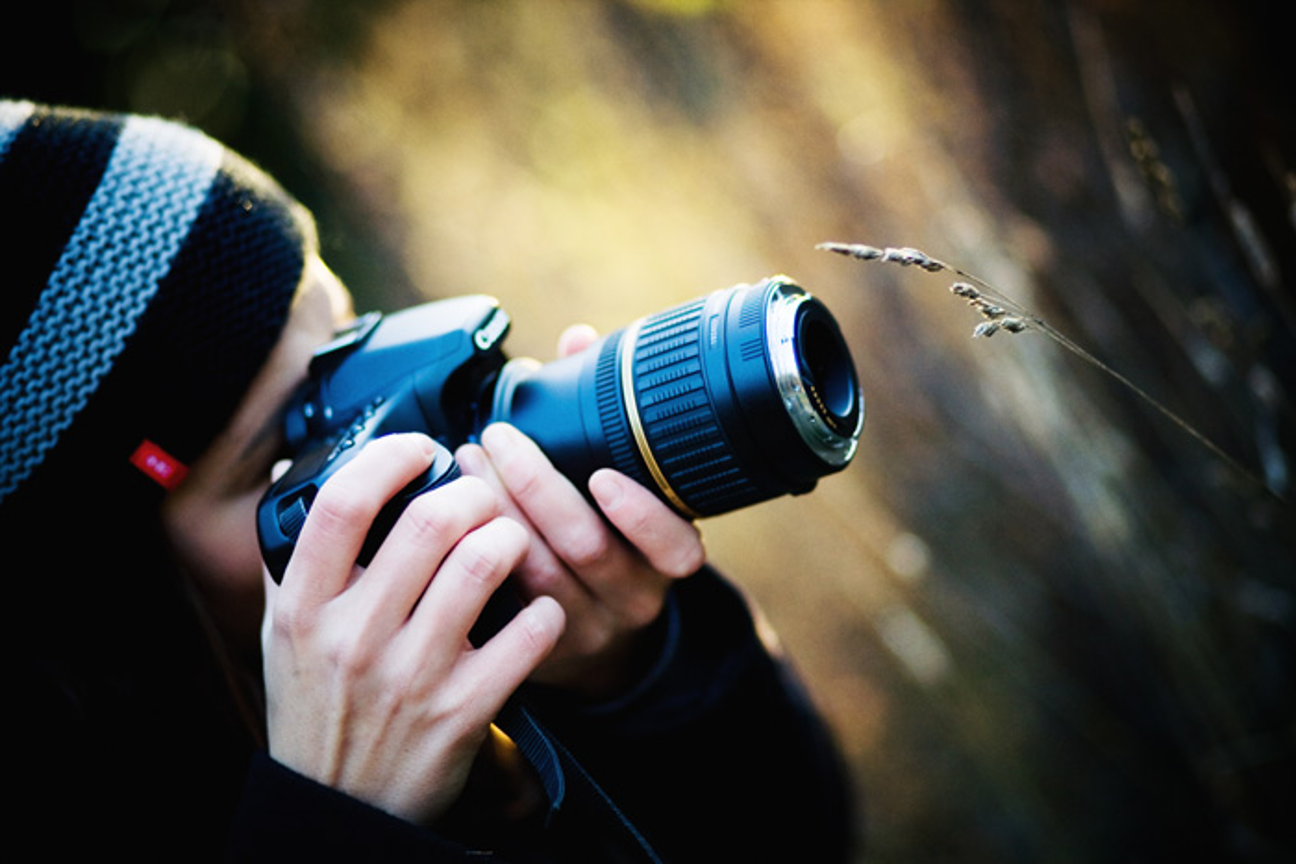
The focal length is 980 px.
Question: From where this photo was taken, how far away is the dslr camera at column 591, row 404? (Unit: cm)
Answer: 37.2 cm.

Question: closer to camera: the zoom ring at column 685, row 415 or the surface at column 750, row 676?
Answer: The zoom ring at column 685, row 415.

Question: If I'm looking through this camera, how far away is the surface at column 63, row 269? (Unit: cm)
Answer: 34.3 cm.

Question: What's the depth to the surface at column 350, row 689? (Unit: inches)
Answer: 12.2 in.

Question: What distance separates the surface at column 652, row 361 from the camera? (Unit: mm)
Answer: 361 mm.

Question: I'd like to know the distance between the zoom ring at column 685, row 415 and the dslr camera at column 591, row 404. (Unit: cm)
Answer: 4.1 cm.

